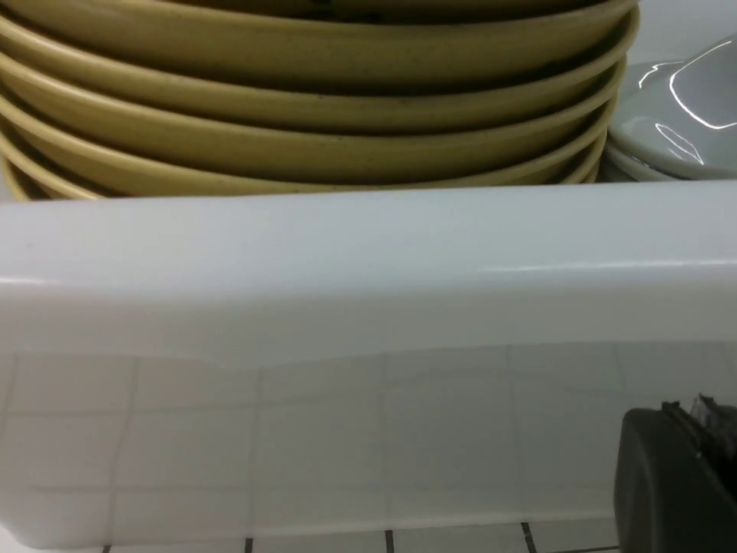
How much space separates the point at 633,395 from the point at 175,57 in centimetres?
15.3

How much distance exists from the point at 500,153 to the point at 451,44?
4.2 cm

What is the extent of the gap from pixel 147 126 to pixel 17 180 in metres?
0.066

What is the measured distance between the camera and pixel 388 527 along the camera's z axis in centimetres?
23.8

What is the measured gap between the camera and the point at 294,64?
0.627ft

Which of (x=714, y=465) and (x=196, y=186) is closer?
(x=714, y=465)

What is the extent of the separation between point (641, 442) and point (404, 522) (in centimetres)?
15.5

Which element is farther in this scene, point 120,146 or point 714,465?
point 120,146

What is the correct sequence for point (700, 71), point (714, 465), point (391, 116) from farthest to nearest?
point (700, 71) > point (391, 116) > point (714, 465)

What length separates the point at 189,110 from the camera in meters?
0.203

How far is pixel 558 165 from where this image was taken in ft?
0.758

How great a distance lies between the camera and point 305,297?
0.138 m

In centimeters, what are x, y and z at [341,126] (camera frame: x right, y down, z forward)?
(-0.8, -4.4, 20.4)

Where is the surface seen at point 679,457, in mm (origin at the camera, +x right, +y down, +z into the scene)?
(43, 25, 93)

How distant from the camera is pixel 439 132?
210 millimetres

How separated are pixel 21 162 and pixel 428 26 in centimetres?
13.7

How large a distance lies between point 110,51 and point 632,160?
0.578 ft

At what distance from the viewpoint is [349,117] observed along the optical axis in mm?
199

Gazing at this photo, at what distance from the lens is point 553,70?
0.691 ft

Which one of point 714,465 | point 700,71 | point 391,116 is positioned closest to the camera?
point 714,465

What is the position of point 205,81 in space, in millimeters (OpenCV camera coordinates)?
(-45, -54, 197)

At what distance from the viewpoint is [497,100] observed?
0.202 metres

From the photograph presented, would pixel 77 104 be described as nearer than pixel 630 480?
No
